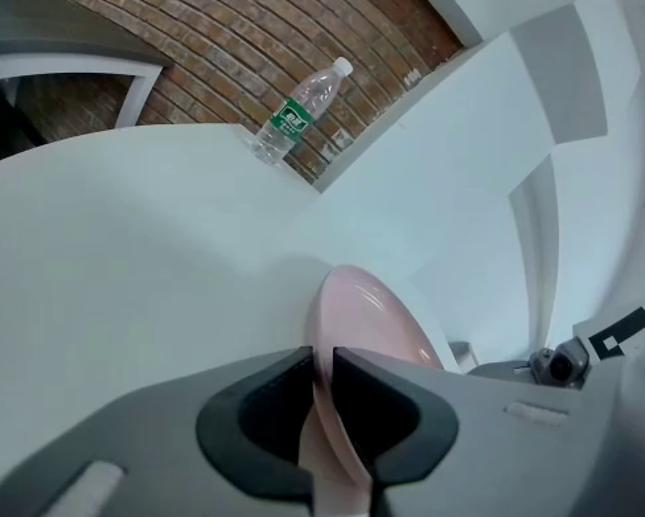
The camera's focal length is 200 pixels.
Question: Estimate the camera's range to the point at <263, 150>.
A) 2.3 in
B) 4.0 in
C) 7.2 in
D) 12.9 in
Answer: D) 12.9 in

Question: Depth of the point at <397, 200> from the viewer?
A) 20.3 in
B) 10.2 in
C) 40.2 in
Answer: A) 20.3 in

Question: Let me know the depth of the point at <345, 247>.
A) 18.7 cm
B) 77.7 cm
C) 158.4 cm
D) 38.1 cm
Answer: D) 38.1 cm

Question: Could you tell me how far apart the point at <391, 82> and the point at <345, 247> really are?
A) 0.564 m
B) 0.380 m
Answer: A) 0.564 m

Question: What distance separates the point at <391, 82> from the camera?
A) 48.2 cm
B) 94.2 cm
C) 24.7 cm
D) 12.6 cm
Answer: A) 48.2 cm

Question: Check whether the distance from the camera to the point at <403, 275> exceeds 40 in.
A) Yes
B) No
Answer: B) No

